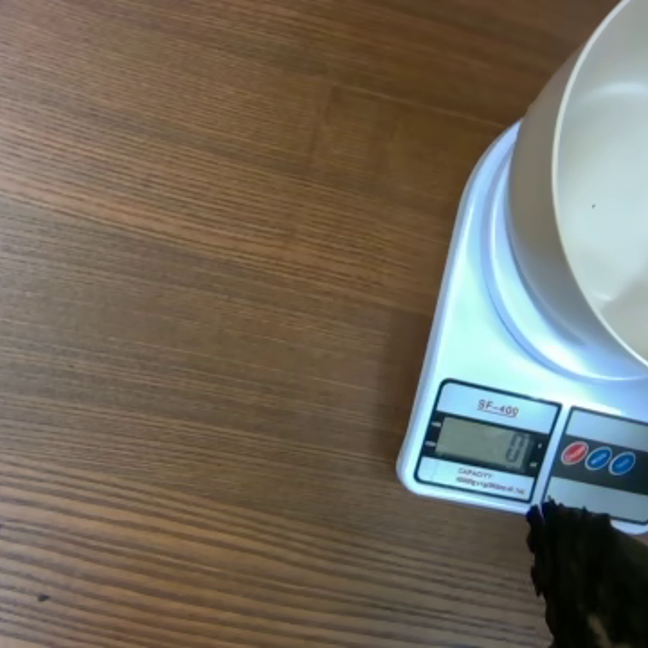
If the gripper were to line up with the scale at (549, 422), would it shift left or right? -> Right.
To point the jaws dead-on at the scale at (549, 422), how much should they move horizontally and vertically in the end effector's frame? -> Right 140 millimeters; down 104 millimeters.
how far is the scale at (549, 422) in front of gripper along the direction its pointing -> 177 millimeters.
